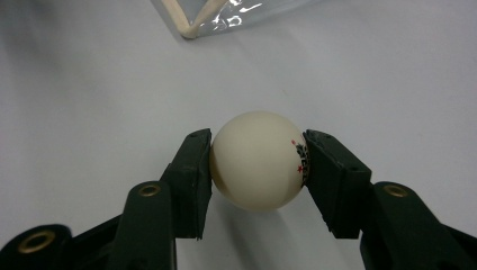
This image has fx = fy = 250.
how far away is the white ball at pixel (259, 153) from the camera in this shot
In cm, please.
~7.0 cm
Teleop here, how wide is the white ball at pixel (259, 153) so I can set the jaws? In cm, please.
~3.0 cm
